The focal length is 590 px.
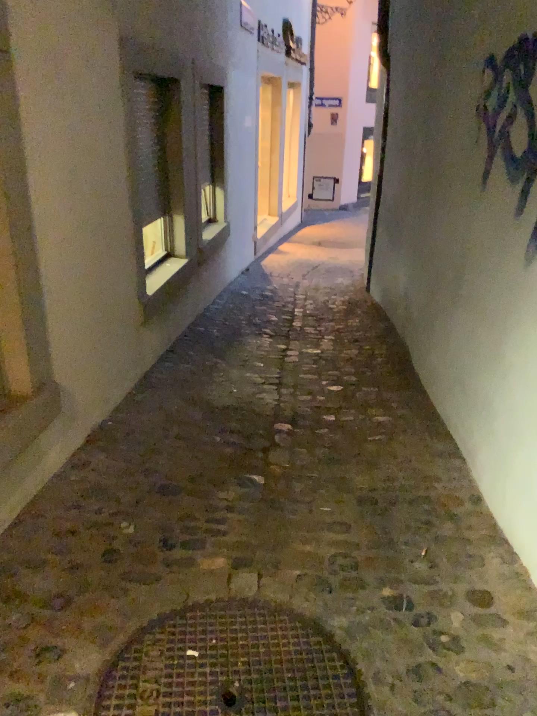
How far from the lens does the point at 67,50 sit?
2.28 m

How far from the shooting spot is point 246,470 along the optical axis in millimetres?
2564

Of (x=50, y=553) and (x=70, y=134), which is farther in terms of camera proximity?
(x=70, y=134)

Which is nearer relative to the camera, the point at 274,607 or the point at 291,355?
the point at 274,607

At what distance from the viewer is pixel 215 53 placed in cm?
451

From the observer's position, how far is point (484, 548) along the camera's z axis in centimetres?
206

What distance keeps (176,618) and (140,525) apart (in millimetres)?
469

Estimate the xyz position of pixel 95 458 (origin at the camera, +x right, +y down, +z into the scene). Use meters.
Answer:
(-0.74, 0.47, 2.55)

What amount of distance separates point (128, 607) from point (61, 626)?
0.20 metres

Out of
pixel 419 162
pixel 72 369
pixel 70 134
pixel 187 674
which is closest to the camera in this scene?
pixel 187 674

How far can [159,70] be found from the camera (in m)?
3.39

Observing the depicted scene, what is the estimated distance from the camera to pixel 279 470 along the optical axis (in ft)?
8.44

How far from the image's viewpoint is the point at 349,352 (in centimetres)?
402

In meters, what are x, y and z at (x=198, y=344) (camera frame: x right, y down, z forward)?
(-0.48, -0.04, 4.10)

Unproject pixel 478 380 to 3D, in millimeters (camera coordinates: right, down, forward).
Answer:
(896, 128, 2514)

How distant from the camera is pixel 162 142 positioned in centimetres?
379

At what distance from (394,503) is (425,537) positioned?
22cm

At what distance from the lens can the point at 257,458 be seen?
8.71 feet

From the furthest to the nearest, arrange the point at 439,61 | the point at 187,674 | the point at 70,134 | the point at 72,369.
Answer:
the point at 439,61, the point at 72,369, the point at 70,134, the point at 187,674

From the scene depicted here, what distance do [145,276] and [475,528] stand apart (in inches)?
89.9

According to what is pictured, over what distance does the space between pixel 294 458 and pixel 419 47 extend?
9.99 feet

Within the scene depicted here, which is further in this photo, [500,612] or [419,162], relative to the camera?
[419,162]

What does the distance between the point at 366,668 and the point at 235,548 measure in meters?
0.62
